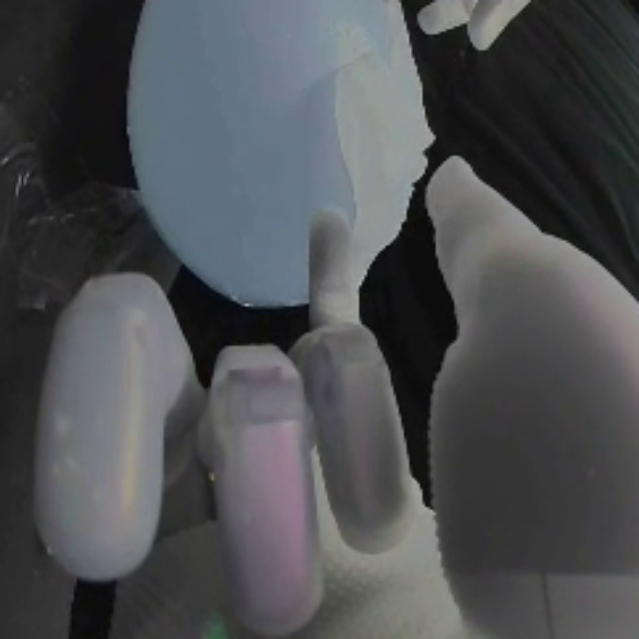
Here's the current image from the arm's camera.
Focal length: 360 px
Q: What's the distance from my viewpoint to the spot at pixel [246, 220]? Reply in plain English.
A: The distance between the lens and the spot at pixel [246, 220] is 17.7 centimetres.
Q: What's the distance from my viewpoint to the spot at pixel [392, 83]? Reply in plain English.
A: The distance between the lens and the spot at pixel [392, 83] is 15.6 centimetres.
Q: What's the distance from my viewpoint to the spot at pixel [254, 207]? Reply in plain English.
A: The distance between the lens and the spot at pixel [254, 207] is 17.1 centimetres.
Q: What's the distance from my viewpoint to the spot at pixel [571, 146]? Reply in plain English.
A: The distance between the lens and the spot at pixel [571, 146] is 101.5 centimetres.
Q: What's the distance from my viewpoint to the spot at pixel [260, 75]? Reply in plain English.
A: The distance between the lens and the spot at pixel [260, 75] is 13.8 centimetres.
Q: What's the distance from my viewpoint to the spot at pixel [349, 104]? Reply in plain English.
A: The distance between the lens and the spot at pixel [349, 104] is 14.7 centimetres.
